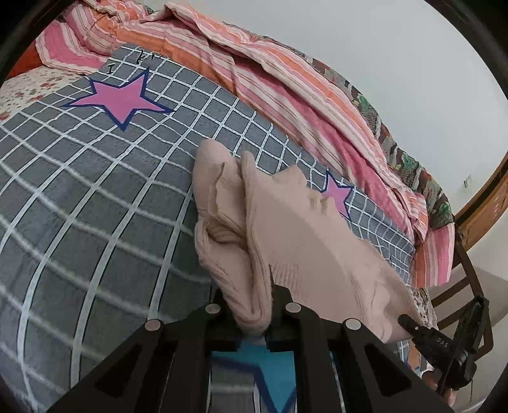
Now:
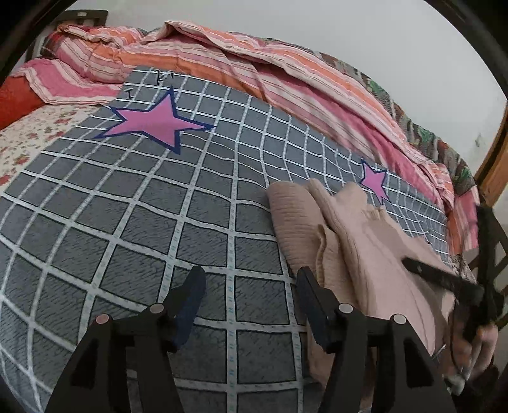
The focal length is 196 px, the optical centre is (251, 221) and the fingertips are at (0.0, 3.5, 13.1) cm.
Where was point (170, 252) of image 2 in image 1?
[72, 213]
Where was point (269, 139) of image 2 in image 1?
[225, 132]
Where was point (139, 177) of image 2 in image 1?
[78, 146]
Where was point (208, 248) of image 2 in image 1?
[104, 217]
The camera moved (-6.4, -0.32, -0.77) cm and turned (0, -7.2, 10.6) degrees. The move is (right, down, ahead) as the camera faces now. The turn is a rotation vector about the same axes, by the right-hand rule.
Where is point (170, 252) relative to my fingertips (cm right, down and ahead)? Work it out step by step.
Match in image 1: (72, 213)
Lens distortion: too large to triangulate
Depth ≈ 12.2 cm
Right of the camera ≈ -5.4 cm
Down from the camera ≈ 2.1 cm
Offset = (right, down, depth) − fingertips = (-5.4, 2.1, 12.2) − (0.0, 3.5, 13.1) = (-5.4, -1.4, -0.9) cm
If I closed now, would that point be between the fingertips? no
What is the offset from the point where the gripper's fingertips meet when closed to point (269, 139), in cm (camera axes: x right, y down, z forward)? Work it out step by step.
Match in image 1: (225, 132)
Lens distortion: too large to triangulate
Depth ≈ 32.0 cm
Right of the camera ≈ 3.2 cm
Down from the camera ≈ -14.2 cm
Offset = (right, down, depth) − fingertips = (3.2, -14.2, 32.0) − (0.0, 3.5, 13.1) = (3.2, -17.7, 18.9) cm
If I closed now, would that point be between the fingertips? no
